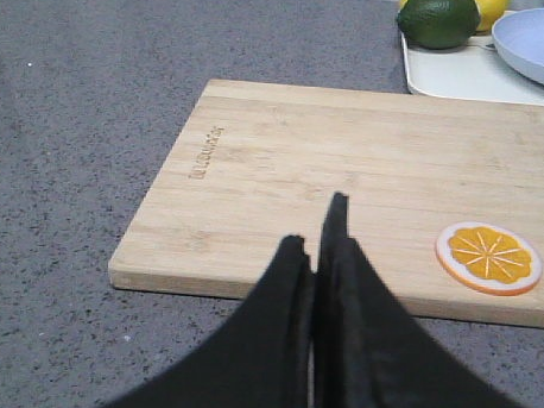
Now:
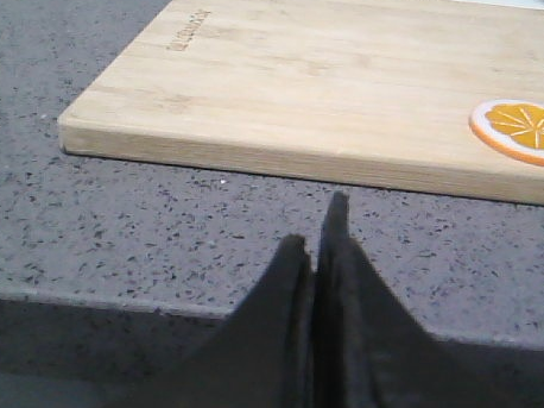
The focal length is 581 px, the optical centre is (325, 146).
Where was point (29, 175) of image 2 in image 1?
[88, 312]
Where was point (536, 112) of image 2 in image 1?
[490, 235]
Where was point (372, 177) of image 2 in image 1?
hidden
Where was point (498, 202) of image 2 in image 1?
[456, 321]
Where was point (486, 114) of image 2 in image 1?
[449, 240]
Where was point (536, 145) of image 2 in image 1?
[486, 274]
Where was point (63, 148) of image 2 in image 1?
[112, 284]
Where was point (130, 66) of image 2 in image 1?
[160, 200]
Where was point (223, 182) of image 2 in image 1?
hidden
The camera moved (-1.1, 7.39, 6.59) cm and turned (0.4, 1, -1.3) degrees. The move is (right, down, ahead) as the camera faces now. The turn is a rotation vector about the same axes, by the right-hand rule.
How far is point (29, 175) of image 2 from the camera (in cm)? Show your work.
Same point in image 1: (88, 312)
Lens distortion: small
Corrected for the turn = (88, 312) rotated by (-0.4, -1, 1.3) degrees = (72, 312)
Parallax in y = 312 - 175 = 137 px
Pixels from centre = 312 - 146 = 166 px
Depth = (focal length × move down - pixels from centre × move ahead) / parallax = (581 × 7.39 - 166 × 6.59) / 137 = (4293.59 - 1093.94) / 137 = 3199.65 / 137 = 23.4 cm
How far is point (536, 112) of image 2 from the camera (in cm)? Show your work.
Same point in image 1: (490, 235)
Lens distortion: small
Corrected for the turn = (490, 235) rotated by (-0.4, -1, 1.3) degrees = (477, 242)
Parallax in y = 242 - 112 = 130 px
Pixels from centre = 242 - 146 = 96 px
Depth = (focal length × move down - pixels from centre × move ahead) / parallax = (581 × 7.39 - 96 × 6.59) / 130 = (4293.59 - 632.64) / 130 = 3660.95 / 130 = 28.2 cm
